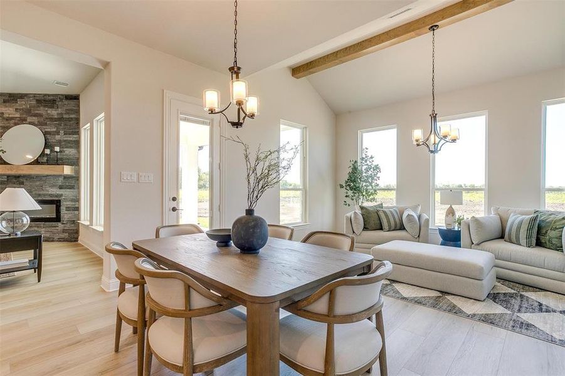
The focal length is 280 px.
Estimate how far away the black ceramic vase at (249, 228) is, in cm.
183.6
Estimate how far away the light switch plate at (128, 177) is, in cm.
323.7
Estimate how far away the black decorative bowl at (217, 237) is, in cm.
210.4
